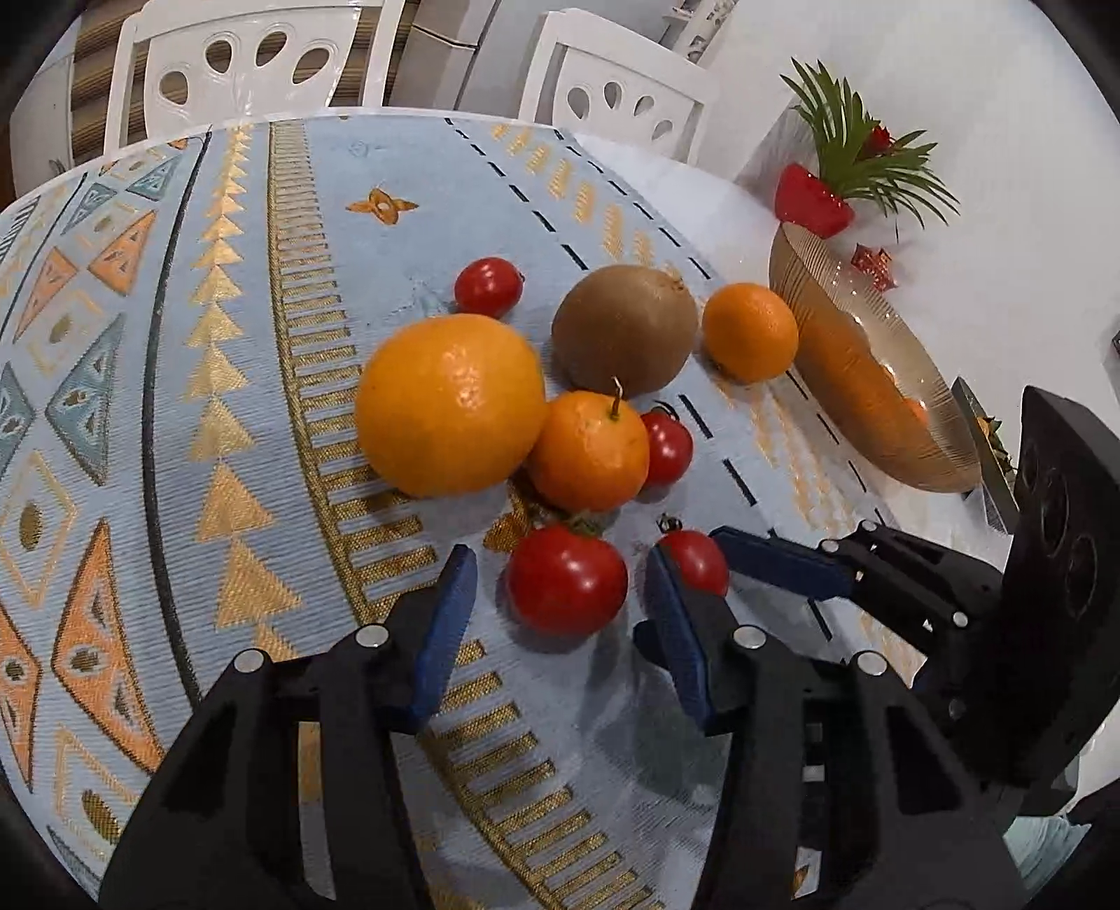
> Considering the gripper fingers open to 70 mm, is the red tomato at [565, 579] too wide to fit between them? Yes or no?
No.
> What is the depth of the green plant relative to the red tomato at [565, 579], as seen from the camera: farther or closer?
Farther.
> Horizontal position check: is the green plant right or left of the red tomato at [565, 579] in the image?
Right.
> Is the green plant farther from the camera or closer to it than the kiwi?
Farther.
